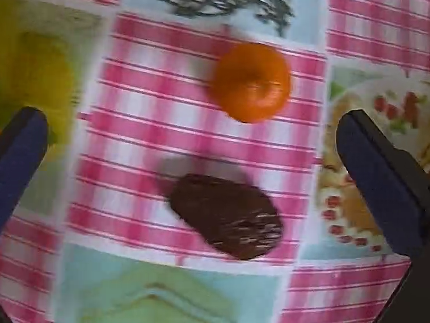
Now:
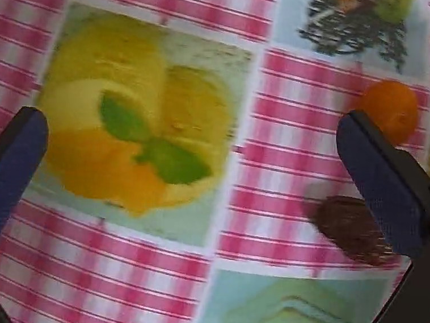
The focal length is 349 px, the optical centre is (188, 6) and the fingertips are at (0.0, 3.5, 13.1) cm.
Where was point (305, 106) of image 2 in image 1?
[158, 72]
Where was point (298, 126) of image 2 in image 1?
[150, 94]
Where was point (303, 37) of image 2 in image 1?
out of view
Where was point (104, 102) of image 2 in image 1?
out of view
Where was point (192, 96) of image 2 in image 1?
[39, 61]
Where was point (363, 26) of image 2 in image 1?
out of view
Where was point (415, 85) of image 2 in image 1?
[303, 51]
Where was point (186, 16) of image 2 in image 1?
out of view
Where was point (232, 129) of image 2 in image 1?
[76, 95]
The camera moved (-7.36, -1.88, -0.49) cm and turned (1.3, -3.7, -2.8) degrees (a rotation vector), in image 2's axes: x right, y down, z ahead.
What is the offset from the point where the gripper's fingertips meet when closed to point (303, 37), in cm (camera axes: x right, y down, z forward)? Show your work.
Same point in image 1: out of view, so can't triangulate
Depth by eye ≈ 20.4 cm
Right of the camera ≈ 7.0 cm
Down from the camera ≈ 1.9 cm
From the fingertips = (right, down, depth) − fingertips = (7.0, 1.9, 20.4) − (0.0, 3.5, 13.1) = (7.0, -1.6, 7.3) cm
Between the fingers? no
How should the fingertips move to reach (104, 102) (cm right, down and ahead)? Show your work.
Same point in image 1: out of view, so can't triangulate
Depth by eye ≈ 18.4 cm
Right of the camera ≈ -4.7 cm
Down from the camera ≈ 5.3 cm
From the fingertips = (right, down, depth) − fingertips = (-4.7, 5.3, 18.4) − (0.0, 3.5, 13.1) = (-4.7, 1.8, 5.3) cm
Between the fingers? no
